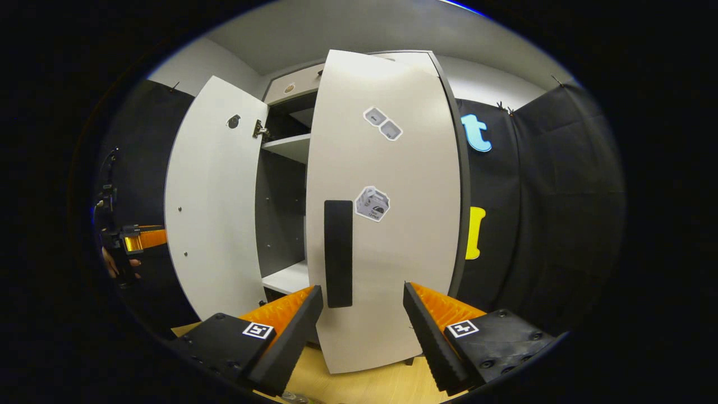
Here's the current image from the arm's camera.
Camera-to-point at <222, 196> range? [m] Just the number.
0.324
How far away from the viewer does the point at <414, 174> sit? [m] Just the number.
0.260
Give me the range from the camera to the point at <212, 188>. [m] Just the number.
0.294
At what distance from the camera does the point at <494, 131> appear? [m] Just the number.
0.731
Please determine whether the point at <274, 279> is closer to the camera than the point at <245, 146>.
No
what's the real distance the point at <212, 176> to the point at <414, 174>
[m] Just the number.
0.409
